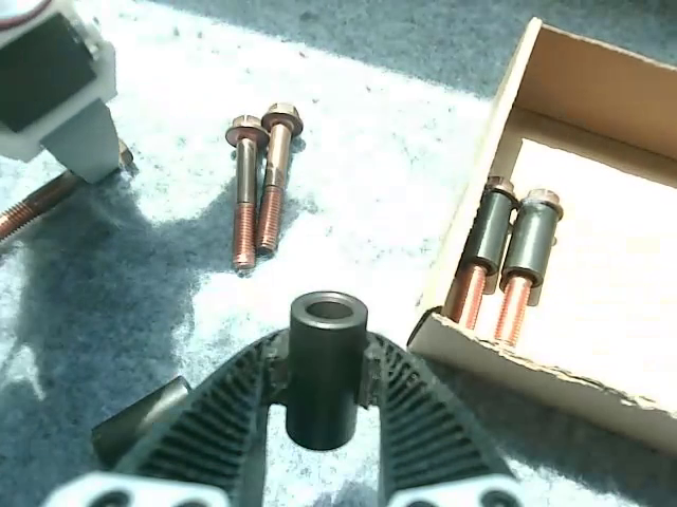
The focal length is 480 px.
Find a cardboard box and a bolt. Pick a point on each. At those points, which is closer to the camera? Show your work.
Cardboard box: pixel (582, 127), depth: about 25.3 cm
Bolt: pixel (282, 121), depth: about 22.7 cm
Comparison: 22.7 < 25.3
Closer to the camera: bolt
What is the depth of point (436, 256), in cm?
21.3
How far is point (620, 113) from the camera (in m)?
0.24
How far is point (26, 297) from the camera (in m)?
0.19
